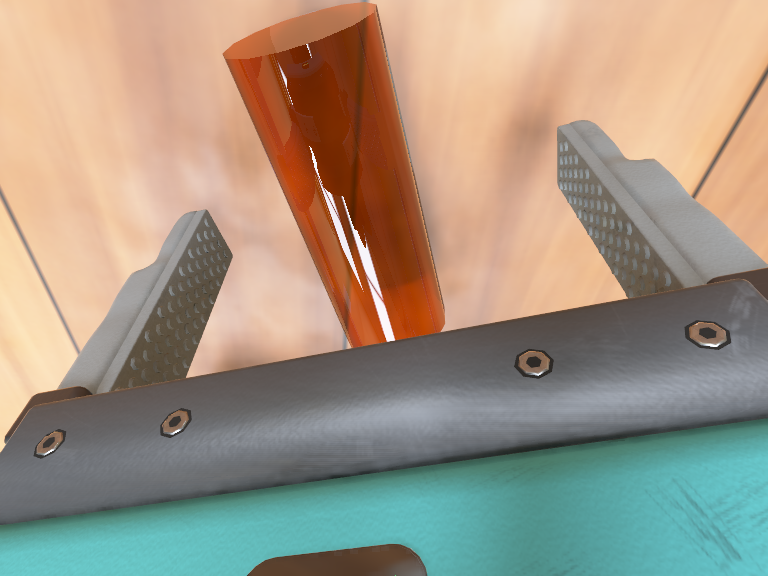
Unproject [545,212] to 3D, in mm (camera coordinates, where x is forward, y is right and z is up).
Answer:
(183, 63, 30)

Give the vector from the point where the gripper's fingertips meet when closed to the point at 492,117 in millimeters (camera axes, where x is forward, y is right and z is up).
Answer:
(8, 38, 28)

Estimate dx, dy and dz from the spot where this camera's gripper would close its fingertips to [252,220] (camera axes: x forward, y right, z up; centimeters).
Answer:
(3.3, -5.0, -0.3)

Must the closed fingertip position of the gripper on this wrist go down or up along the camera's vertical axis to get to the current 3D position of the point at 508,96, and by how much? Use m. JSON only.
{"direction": "up", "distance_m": 0.034}

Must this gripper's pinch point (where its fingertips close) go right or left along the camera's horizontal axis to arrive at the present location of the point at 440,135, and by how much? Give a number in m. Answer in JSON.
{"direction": "right", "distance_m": 0.021}

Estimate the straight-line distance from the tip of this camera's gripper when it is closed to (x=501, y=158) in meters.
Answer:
0.050

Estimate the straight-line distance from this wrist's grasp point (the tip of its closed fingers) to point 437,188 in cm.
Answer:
3.4

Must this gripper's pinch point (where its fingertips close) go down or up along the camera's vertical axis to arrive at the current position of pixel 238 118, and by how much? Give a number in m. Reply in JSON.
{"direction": "up", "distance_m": 0.028}

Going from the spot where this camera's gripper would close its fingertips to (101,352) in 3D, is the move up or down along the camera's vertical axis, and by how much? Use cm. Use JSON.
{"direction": "down", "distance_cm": 4.4}

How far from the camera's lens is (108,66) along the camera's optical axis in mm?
145

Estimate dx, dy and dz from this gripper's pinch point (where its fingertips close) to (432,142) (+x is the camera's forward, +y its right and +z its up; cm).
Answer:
(1.3, 1.8, 2.2)

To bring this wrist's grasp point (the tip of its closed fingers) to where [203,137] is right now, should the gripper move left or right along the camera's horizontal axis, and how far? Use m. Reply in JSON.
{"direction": "left", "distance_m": 0.061}

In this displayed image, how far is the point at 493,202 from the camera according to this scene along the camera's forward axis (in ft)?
0.588

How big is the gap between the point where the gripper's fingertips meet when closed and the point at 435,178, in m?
0.032

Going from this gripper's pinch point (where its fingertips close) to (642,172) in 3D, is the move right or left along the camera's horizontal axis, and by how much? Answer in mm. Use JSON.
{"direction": "right", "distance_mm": 60}

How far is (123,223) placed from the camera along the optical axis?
0.182 metres

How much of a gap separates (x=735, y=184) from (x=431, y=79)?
12.4 centimetres

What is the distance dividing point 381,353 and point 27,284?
0.204 meters

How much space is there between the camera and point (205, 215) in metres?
0.149

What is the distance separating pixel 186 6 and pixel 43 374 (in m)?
0.202
